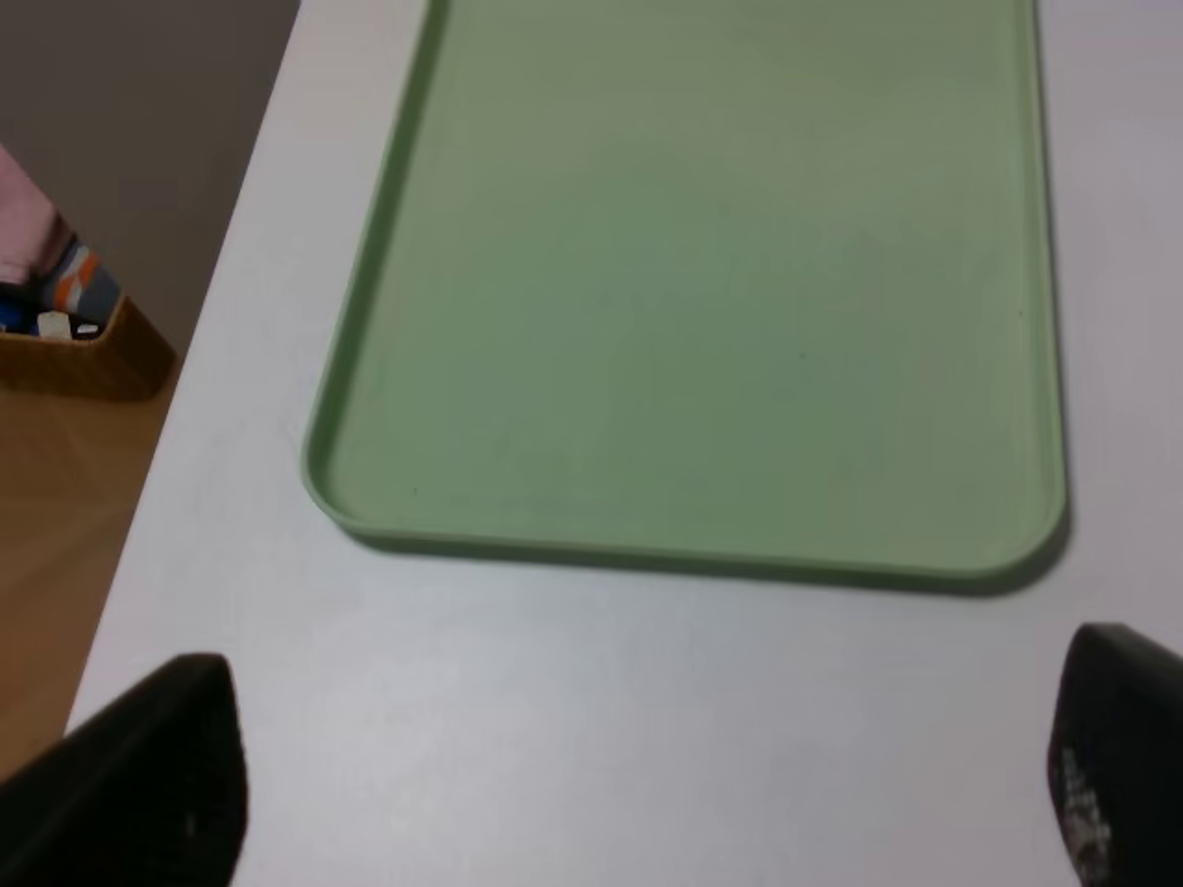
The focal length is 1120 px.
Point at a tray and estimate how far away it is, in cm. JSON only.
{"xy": [699, 300], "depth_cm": 43.8}
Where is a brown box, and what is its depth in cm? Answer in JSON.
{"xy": [124, 364], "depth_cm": 145.5}
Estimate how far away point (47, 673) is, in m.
1.368
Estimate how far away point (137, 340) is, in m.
1.466
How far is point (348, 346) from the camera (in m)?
0.446
